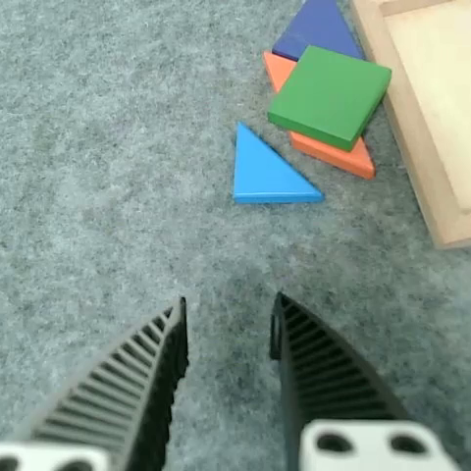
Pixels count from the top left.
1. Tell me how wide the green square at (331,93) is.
1.3 inches
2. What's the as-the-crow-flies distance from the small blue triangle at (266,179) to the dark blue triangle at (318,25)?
2.9 inches
